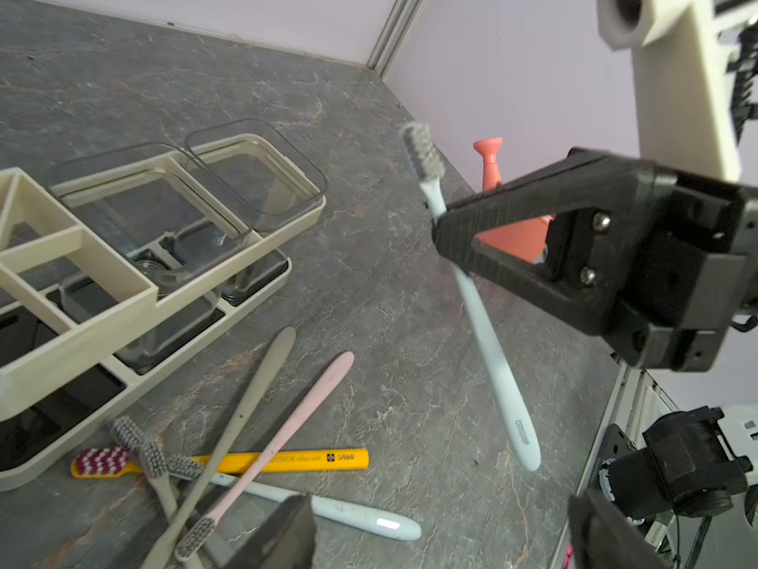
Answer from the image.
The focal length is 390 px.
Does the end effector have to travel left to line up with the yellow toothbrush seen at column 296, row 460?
Yes.
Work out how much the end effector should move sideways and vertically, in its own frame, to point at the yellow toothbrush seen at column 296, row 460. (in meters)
left by 0.10, then down by 0.14
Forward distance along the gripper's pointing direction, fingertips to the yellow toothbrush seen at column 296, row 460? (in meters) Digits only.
0.14
